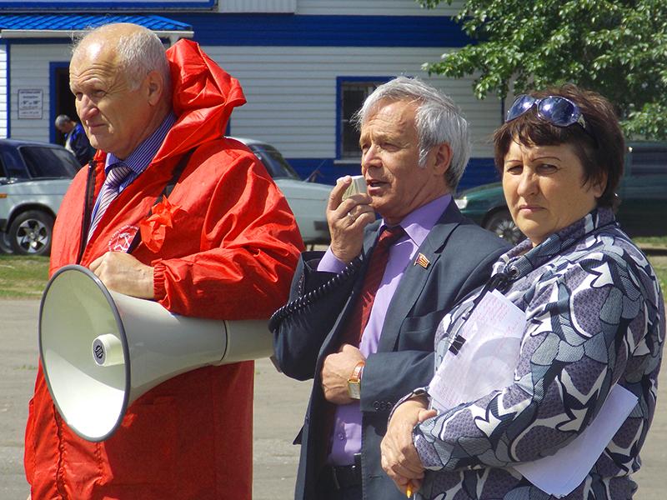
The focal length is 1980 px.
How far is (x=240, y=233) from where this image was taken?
5.57 metres

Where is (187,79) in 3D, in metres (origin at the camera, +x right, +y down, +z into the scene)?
(-0.43, -0.50, 5.84)

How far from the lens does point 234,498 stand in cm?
578

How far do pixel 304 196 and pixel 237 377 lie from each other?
2209 cm

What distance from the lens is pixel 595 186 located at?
4.26 metres

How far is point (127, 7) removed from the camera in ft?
134

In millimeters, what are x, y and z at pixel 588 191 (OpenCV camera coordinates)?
(545, -126, 4232)

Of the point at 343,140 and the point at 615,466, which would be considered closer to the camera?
the point at 615,466

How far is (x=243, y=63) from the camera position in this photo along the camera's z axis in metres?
40.5

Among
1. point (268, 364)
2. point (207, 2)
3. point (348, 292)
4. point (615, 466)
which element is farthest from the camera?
point (207, 2)

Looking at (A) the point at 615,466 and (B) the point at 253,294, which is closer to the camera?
(A) the point at 615,466

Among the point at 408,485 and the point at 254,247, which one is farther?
the point at 254,247

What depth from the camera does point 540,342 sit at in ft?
12.8

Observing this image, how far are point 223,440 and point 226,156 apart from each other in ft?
2.70

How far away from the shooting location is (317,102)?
4106 centimetres

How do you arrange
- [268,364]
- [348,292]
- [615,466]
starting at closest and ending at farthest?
1. [615,466]
2. [348,292]
3. [268,364]

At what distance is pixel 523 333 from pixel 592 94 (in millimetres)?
706

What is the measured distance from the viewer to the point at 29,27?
39.6 metres

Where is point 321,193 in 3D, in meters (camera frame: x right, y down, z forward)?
(-0.17, -0.79, 27.93)

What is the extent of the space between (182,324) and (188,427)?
0.43 m

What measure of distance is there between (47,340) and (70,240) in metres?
0.47

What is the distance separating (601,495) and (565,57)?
101 ft

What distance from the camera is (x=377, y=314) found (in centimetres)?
517
